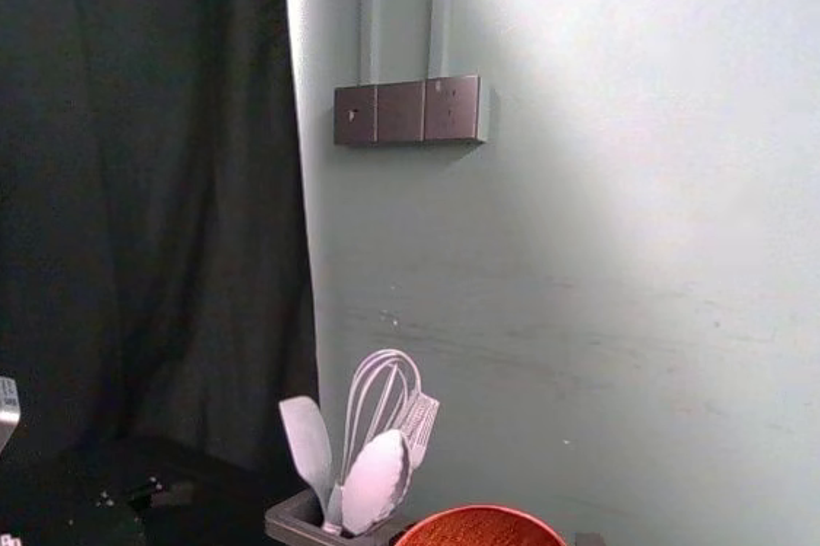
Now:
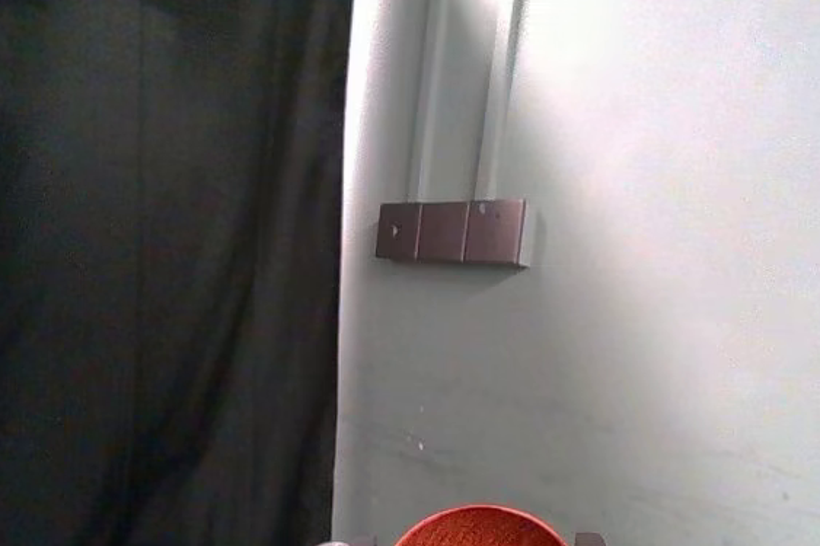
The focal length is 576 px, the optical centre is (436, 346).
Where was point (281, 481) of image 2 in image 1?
[267, 368]
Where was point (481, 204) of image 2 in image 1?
[437, 82]
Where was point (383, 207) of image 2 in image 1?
[337, 92]
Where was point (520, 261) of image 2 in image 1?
[478, 136]
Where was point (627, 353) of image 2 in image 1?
[581, 214]
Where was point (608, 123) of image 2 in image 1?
out of view
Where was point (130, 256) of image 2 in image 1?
[91, 155]
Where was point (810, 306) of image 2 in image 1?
[739, 157]
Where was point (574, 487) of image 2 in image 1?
[539, 340]
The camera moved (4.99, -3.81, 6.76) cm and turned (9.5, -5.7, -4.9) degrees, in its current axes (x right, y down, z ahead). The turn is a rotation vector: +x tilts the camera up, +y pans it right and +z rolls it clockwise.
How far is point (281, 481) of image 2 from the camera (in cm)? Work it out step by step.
In image 1: (267, 368)
Lens distortion: small
With the camera's turn undone = (267, 368) rotated by (-9.5, 5.7, 4.9) degrees = (320, 451)
Shift in x = 320 - 281 = 39 px
Pixels from centre = 320 - 436 = -116 px
Depth = (focal length * move right - pixels from centre * move ahead) / shift = (576 * 4.99 - (-116) * 6.76) / 39 = (2874.24 - (-784.16)) / 39 = 3658.4 / 39 = 93.8 cm
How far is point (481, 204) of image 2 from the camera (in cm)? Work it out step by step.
In image 1: (437, 82)
Lens distortion: small
With the camera's turn undone = (437, 82) rotated by (-9.5, 5.7, 4.9) degrees = (510, 192)
Shift in x = 510 - 481 = 29 px
Pixels from centre = 510 - 436 = 74 px
Depth = (focal length * move right - pixels from centre * move ahead) / shift = (576 * 4.99 - 74 * 6.76) / 29 = (2874.24 - 500.24) / 29 = 2374 / 29 = 81.9 cm
